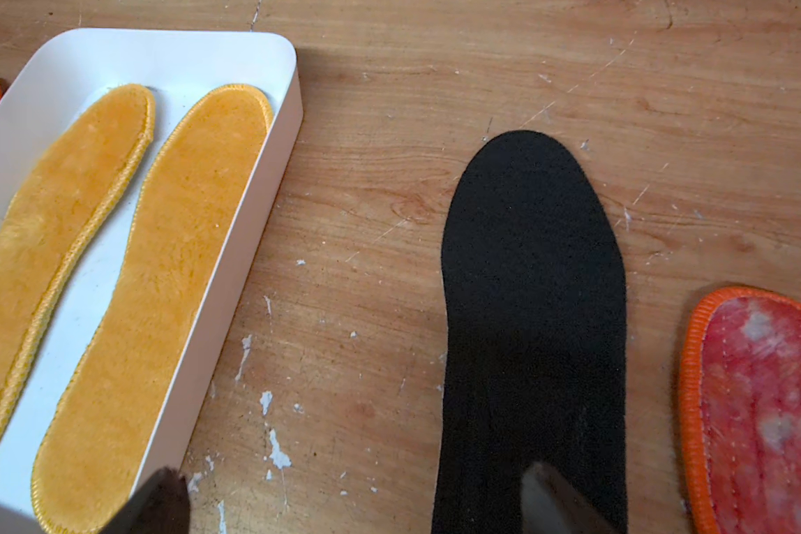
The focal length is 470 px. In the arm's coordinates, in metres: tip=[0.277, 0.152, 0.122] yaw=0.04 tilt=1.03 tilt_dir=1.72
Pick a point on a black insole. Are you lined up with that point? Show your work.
Black insole: at (529, 286)
Going straight down, the gripper lands at: (400, 515)
Offset right in the picture ≈ 0.063 m
Offset up in the picture ≈ 0.085 m
Picture right, in the arm's axes = (cos(yaw), sin(yaw)) = (cos(0.04), sin(0.04)) = (0.999, 0.040)
Picture up, in the arm's axes = (-sin(yaw), cos(yaw)) = (-0.040, 0.999)
Move = offset right × picture right + offset up × picture up = 0.063 × (0.999, 0.040) + 0.085 × (-0.040, 0.999) = (0.060, 0.087) m
Target = tip + move = (0.277, 0.152) + (0.060, 0.087) = (0.337, 0.239) m
Distance to move = √(0.060² + 0.087²) = 0.106 m
Lined up (within 0.02 m)? 0.106 ≥ 0.02, so no
